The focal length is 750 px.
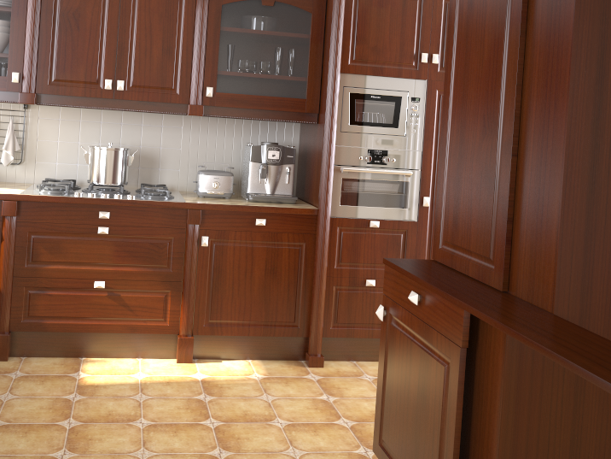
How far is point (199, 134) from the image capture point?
4.37 meters

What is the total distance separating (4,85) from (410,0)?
2.16 metres

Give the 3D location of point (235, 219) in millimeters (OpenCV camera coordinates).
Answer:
(-364, -53, 3903)

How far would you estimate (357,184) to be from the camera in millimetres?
4035

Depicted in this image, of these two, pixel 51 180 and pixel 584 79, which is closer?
pixel 584 79

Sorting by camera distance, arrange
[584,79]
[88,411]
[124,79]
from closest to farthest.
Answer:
[584,79] → [88,411] → [124,79]

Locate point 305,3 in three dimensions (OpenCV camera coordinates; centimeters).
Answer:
(1, -120, 394)

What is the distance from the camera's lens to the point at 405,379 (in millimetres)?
2450

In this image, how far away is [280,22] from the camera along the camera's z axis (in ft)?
12.9

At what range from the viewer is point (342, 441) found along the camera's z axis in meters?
3.13

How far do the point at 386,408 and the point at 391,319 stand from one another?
29 cm

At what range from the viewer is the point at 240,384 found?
3.68 meters

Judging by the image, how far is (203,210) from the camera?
3.86 metres

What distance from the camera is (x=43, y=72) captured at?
3686 mm

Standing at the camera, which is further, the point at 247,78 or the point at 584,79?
the point at 247,78

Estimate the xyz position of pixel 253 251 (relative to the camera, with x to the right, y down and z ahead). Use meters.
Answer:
(-0.27, 0.11, 3.95)

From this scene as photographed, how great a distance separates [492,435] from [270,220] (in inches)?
82.6

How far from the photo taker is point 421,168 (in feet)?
13.4

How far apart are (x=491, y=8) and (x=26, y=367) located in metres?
2.70

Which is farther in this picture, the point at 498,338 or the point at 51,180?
the point at 51,180

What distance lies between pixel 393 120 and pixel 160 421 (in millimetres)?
1936

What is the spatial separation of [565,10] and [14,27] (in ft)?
9.04

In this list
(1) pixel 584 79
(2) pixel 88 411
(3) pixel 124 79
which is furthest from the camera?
(3) pixel 124 79
